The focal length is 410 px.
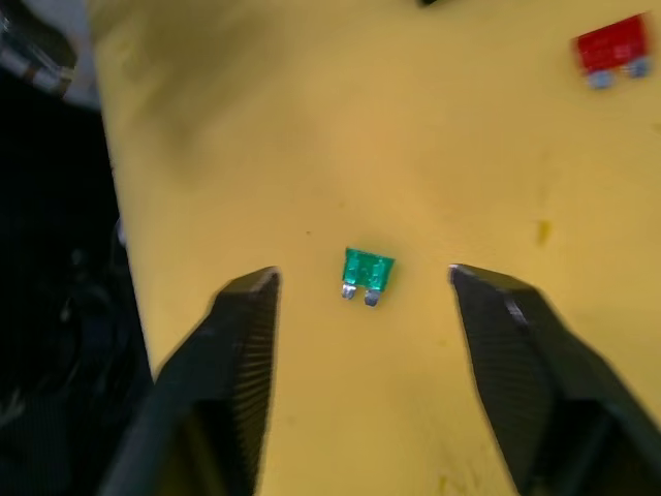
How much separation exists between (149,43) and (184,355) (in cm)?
25.5

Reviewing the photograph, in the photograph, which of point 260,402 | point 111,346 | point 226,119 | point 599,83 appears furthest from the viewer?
point 111,346

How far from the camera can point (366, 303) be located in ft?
0.479

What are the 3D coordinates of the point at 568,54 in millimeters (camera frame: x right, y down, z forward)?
(80, -65, 136)

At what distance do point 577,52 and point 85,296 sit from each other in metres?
0.321

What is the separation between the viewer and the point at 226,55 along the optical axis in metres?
0.215

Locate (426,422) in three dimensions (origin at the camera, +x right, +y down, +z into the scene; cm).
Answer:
(2.6, 4.8, 11.0)

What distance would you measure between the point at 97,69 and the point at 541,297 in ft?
1.039

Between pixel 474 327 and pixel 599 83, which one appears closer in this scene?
pixel 474 327

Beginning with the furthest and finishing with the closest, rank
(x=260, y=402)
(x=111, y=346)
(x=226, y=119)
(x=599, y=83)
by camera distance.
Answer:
1. (x=111, y=346)
2. (x=226, y=119)
3. (x=599, y=83)
4. (x=260, y=402)

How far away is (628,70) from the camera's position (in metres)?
0.127

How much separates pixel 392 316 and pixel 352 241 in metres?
0.035

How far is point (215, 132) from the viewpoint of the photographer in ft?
0.679

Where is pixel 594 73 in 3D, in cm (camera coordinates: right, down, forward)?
(8.5, -5.6, 12.9)

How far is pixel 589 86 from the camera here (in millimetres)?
131

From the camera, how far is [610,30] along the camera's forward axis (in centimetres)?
12.6

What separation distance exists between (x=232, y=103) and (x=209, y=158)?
0.030 m

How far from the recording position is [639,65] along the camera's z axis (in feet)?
0.407

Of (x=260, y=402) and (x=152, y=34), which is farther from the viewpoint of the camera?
(x=152, y=34)

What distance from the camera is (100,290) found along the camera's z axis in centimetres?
30.1

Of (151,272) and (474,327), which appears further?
(151,272)

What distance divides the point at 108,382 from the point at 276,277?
0.786ft

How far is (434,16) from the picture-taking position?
16.1 cm
